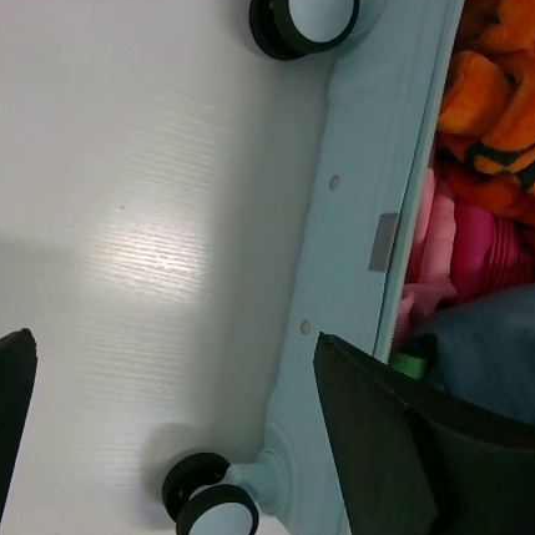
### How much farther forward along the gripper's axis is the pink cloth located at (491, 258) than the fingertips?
approximately 15.3 cm

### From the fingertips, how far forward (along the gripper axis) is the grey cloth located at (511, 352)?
approximately 6.2 cm

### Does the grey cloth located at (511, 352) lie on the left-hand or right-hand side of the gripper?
right

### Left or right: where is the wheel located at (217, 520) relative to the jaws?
right

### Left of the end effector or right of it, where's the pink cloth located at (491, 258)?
right

